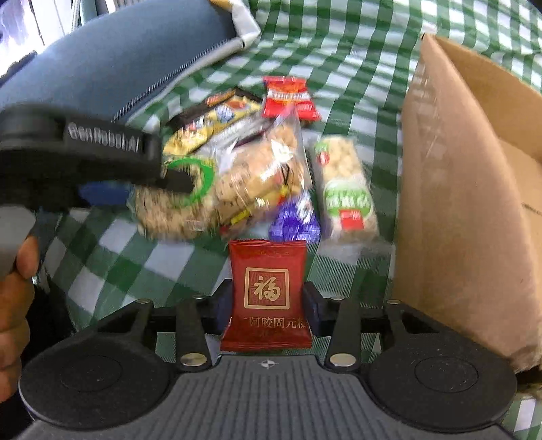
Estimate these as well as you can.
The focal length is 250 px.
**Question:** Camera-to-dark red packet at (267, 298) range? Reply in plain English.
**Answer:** In camera coordinates, the dark red packet at (267, 298) has a depth of 13.0cm.

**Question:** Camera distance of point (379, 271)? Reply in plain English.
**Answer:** The camera's distance to point (379, 271) comes out to 18.2cm.

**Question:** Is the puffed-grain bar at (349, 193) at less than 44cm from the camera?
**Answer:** Yes

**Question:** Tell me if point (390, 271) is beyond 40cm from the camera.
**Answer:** No

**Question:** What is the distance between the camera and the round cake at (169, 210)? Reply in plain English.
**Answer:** In camera coordinates, the round cake at (169, 210) has a depth of 18.3cm.

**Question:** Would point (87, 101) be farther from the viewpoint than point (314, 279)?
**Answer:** Yes

